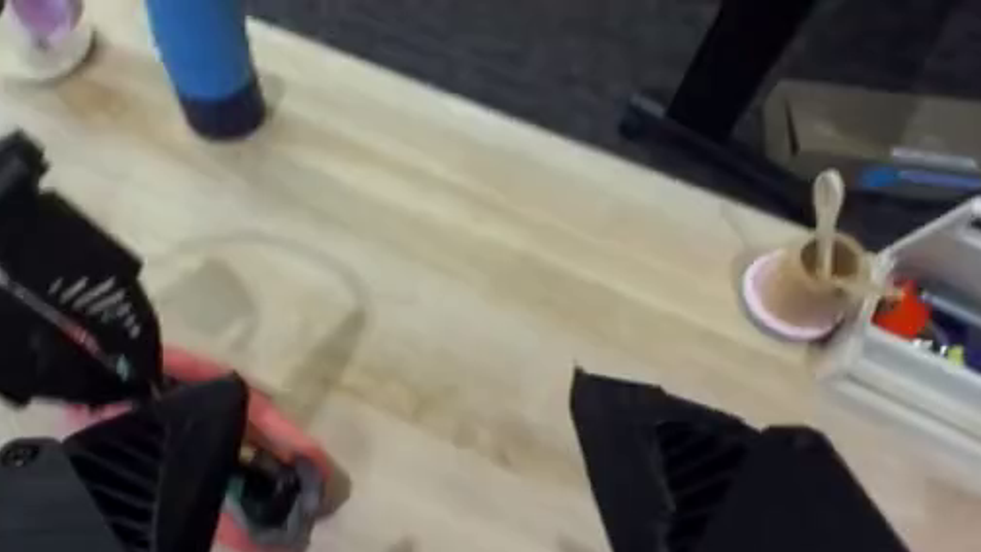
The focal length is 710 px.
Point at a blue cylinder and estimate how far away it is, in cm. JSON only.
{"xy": [222, 61], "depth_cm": 57.3}
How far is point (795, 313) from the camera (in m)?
0.565
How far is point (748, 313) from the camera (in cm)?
59.6
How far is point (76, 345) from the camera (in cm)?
32.9
